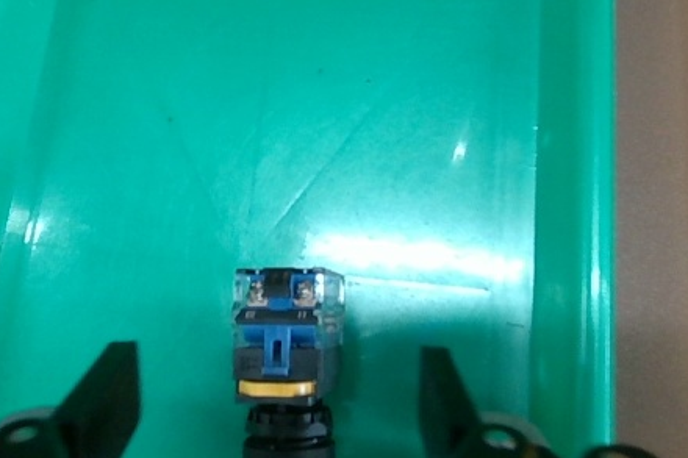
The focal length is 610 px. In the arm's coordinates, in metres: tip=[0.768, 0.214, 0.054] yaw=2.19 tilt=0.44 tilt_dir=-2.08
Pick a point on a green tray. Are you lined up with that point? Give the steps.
Green tray: at (327, 55)
Going straight down, the gripper lands at: (300, 366)
Error right in the image: about 0.004 m
Error up in the image: about 0.116 m
Image right, in the arm's axes = (cos(yaw), sin(yaw)) = (cos(2.19), sin(2.19)) = (-0.580, 0.814)
Image up, in the arm's axes = (-sin(yaw), cos(yaw)) = (-0.814, -0.580)
Move = error right * image right + error up * image up = 0.004 * (-0.580, 0.814) + 0.116 * (-0.814, -0.580) = (-0.097, -0.064) m
Goal = tip + move = (0.768, 0.214) + (-0.097, -0.064) = (0.671, 0.150) m
Length of the move = sqrt((-0.097)^2 + (-0.064)^2) = 0.116 m
Lined up (within 0.02 m)? 0.116 >= 0.02, so no
